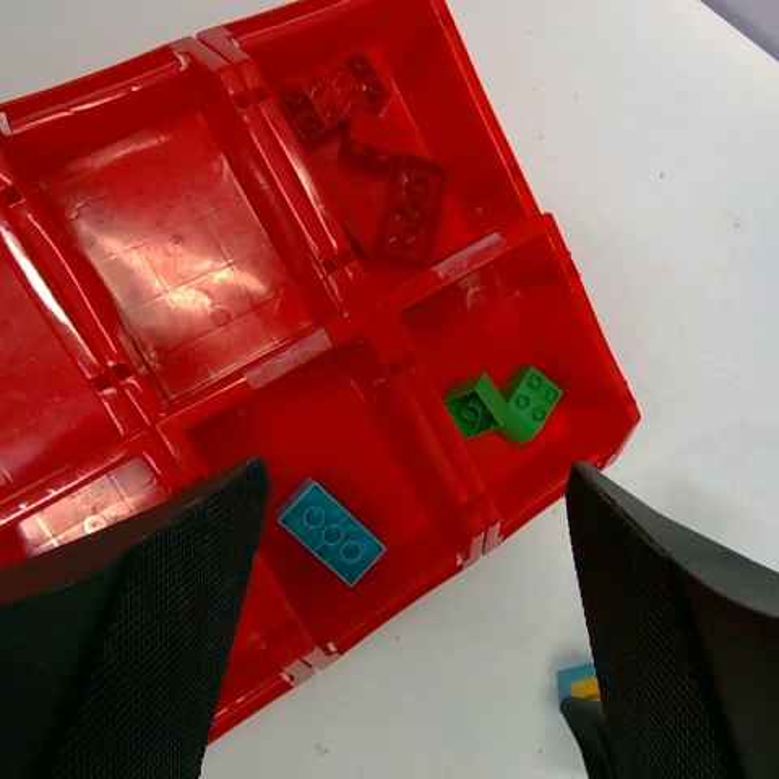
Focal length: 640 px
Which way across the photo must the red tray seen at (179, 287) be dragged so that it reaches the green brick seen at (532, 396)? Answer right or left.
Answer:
right
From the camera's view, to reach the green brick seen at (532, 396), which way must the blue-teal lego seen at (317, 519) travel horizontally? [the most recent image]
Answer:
right
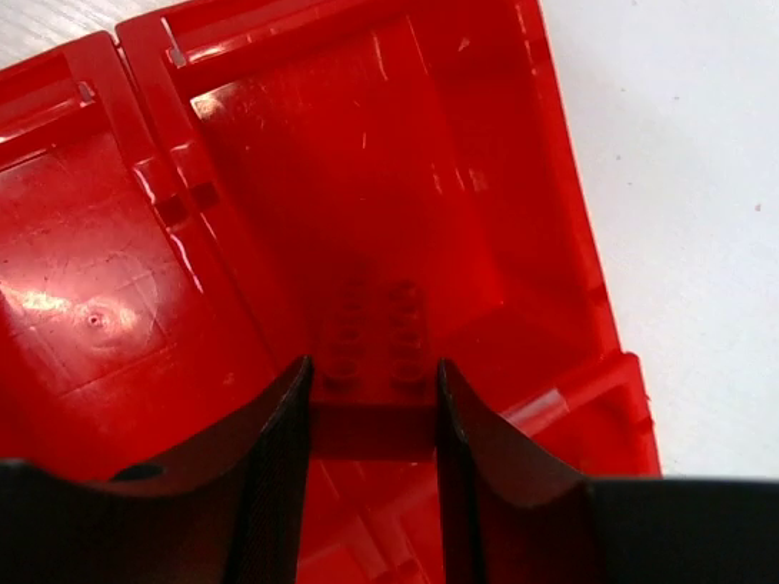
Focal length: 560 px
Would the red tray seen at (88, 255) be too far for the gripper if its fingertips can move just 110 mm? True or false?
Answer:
True.
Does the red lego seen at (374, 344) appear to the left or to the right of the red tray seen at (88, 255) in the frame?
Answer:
right
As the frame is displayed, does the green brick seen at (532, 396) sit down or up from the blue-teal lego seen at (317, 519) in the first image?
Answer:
up
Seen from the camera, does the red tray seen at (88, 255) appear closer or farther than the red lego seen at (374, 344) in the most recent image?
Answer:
farther
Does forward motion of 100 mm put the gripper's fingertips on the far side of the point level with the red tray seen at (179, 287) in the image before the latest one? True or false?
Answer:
False.
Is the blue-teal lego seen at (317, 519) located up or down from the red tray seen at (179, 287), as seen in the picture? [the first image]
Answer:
down
